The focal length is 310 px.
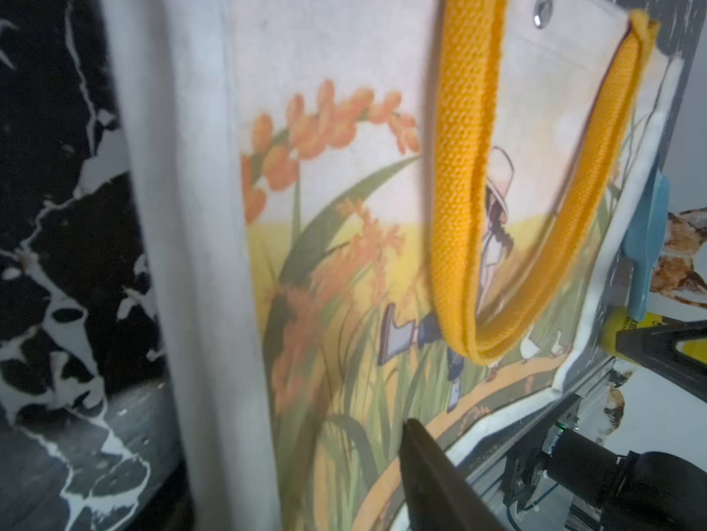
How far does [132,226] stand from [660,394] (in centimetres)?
81.3

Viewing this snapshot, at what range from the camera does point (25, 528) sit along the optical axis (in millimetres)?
88

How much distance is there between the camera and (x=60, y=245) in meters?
0.079

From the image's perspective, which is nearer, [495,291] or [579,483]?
[495,291]

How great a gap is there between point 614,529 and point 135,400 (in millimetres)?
481

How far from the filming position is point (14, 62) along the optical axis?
6.6cm

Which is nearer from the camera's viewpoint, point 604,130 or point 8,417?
point 8,417

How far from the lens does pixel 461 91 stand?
93 millimetres

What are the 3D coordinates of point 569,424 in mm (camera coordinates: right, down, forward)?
(301, 210, 485)

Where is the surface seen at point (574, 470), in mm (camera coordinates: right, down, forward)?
(253, 223, 399)

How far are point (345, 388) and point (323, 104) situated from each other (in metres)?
0.099

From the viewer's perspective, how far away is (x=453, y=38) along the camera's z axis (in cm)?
8.8

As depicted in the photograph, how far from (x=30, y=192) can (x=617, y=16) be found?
0.797 feet

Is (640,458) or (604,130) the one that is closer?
(604,130)

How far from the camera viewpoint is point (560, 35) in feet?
0.442

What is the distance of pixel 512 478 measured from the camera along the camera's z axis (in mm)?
381

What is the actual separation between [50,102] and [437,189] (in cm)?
11.4

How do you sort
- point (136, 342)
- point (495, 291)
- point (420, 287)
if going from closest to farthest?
point (136, 342) < point (420, 287) < point (495, 291)

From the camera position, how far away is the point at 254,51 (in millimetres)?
69

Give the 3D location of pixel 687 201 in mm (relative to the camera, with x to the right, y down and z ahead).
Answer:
(522, -96, 558)

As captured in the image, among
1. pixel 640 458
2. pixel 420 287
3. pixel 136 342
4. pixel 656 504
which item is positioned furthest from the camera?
pixel 640 458

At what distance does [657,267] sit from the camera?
591 millimetres

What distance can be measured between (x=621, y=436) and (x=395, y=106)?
2.682ft
